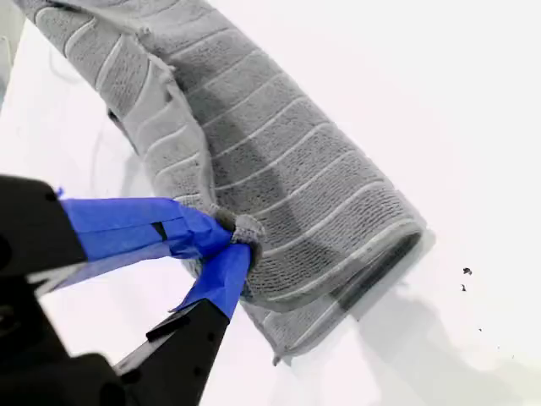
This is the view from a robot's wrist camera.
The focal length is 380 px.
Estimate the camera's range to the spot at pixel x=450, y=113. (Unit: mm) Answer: Approximately 189 mm
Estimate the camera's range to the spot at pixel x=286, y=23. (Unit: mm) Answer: Approximately 250 mm
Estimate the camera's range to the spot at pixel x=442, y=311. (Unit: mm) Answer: Approximately 197 mm
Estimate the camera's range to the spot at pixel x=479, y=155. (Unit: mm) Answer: Approximately 184 mm
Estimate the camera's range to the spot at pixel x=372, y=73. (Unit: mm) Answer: Approximately 209 mm
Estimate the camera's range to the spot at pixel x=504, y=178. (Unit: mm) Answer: Approximately 179 mm
